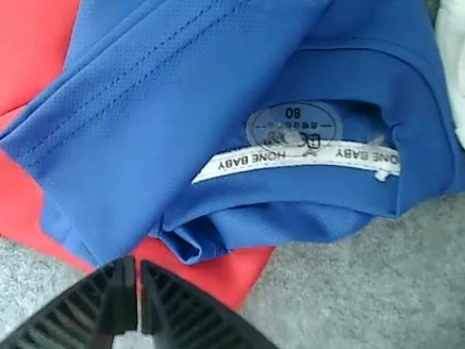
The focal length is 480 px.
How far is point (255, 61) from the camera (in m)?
0.17
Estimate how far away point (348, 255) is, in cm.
21.0
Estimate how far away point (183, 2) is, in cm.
16.4
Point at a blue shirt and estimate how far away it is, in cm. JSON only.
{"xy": [250, 38], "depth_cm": 16.7}
